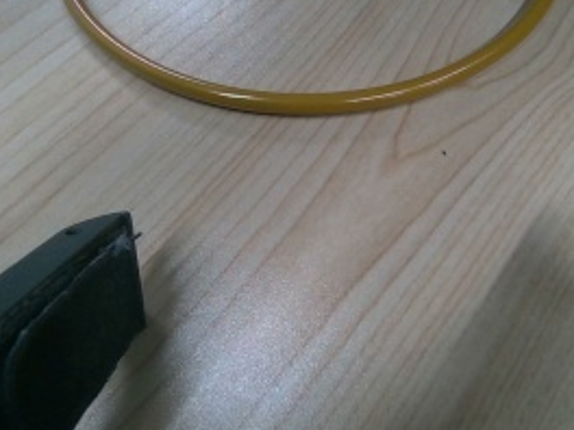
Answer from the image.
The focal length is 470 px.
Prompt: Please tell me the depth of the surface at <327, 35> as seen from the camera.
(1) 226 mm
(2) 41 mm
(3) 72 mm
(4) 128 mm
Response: (4)

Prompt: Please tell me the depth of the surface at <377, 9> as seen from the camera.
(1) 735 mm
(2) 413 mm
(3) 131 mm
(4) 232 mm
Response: (3)

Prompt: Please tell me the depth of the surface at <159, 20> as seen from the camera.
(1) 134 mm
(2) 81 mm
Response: (1)

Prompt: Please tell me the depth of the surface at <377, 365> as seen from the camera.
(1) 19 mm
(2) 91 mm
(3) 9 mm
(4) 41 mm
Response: (2)

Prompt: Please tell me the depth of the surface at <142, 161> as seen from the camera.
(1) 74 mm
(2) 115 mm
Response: (2)

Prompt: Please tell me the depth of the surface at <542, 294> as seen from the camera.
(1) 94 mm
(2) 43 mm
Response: (1)

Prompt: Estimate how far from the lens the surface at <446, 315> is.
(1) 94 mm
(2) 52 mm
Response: (1)

